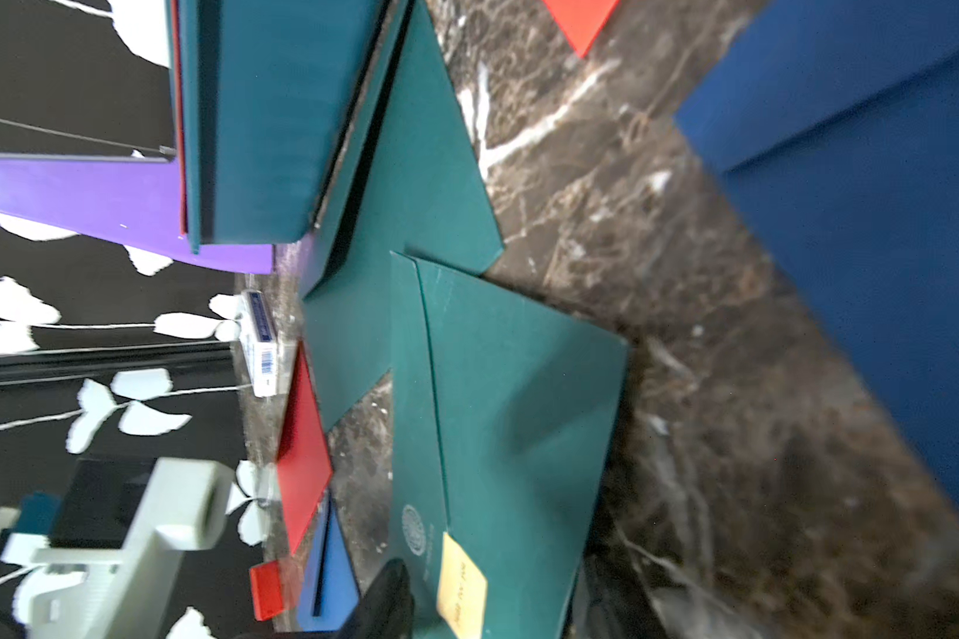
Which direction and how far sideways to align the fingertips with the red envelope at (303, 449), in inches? Left: 6.4 in
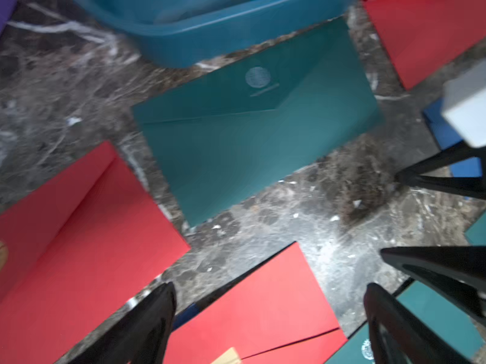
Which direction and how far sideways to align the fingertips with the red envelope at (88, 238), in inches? Left: 5.6 in
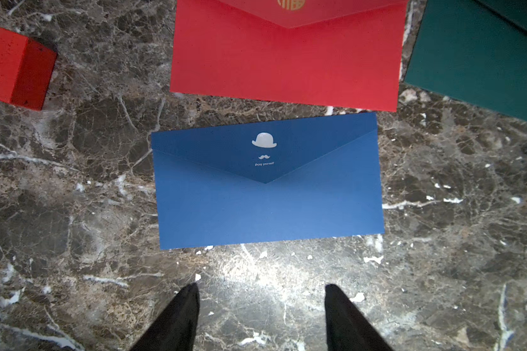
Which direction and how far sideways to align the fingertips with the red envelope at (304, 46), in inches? Right: 1.9 in
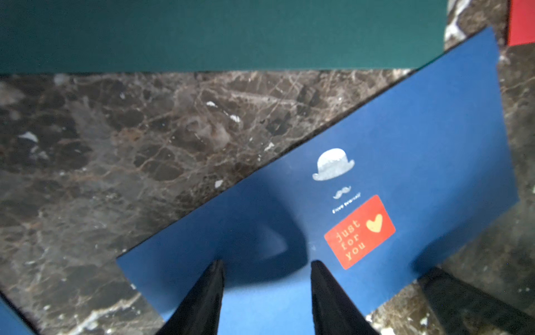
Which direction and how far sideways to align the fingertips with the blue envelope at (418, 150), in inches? Right: 3.4 in
